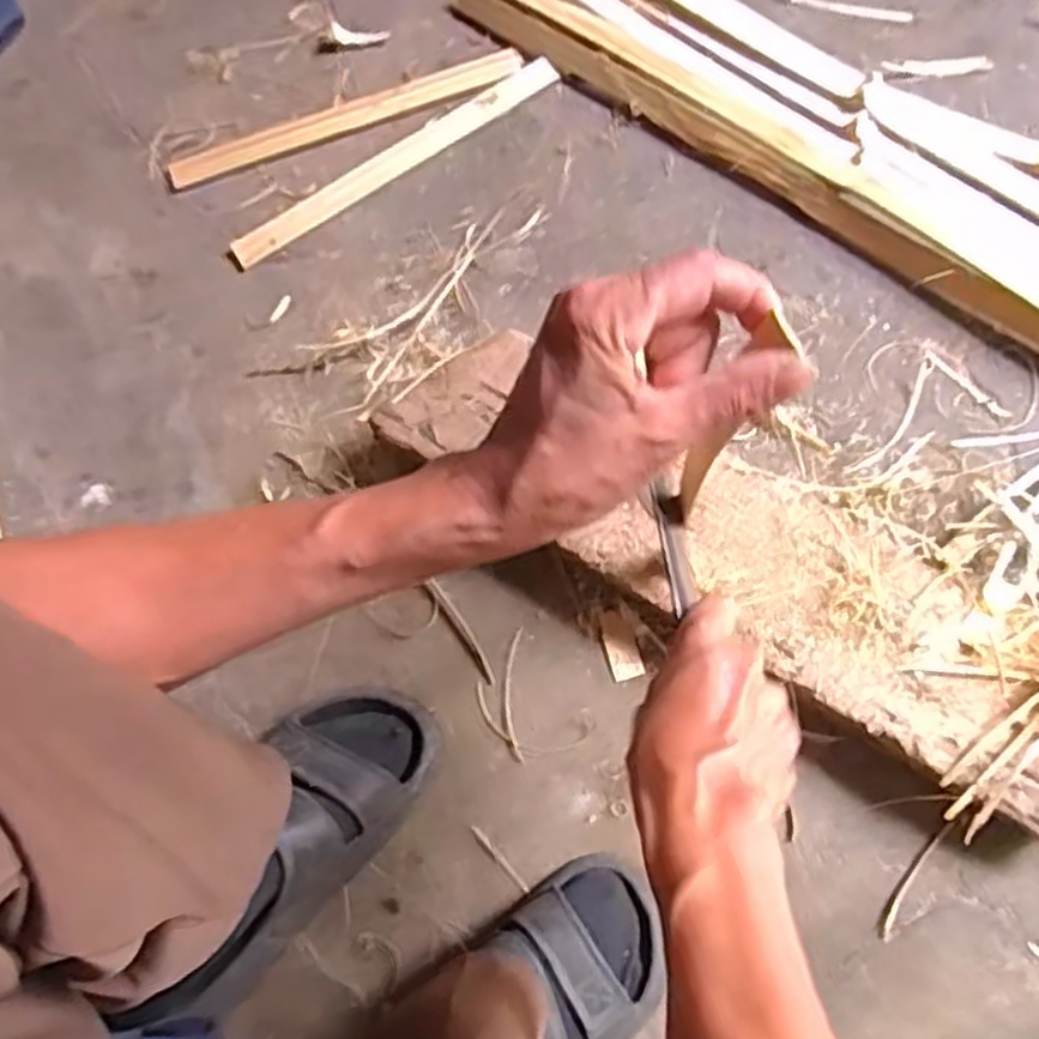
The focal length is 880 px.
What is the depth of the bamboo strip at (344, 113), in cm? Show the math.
Opposite edges: (167, 179), (520, 59)
True size ~ 31.1 cm
Size in the image = sqrt((520 - 167)**2 + (179 - 59)**2) = 373 px
Distance from the camera = focal length * true size / size in the image = 880 * 31.1 / 373 = 73.4 cm
